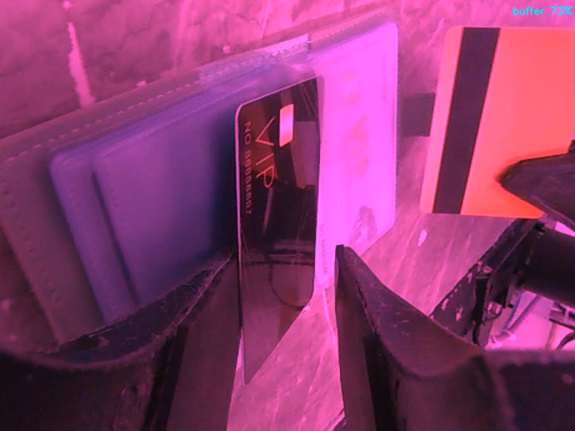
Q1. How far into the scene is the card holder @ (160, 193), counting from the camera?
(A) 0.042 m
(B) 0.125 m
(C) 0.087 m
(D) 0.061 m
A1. B

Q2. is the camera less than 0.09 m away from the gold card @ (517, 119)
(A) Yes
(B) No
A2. B

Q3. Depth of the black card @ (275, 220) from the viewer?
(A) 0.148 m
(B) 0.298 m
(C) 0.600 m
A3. A

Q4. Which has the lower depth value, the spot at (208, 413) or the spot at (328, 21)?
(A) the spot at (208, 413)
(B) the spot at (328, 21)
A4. A

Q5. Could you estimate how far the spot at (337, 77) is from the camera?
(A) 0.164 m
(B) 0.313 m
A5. A

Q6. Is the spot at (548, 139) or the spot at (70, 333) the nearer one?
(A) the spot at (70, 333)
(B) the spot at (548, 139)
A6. A

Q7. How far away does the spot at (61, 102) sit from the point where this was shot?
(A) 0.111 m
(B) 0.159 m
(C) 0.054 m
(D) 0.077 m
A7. A

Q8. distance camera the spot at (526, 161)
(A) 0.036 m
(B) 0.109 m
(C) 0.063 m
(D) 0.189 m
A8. D

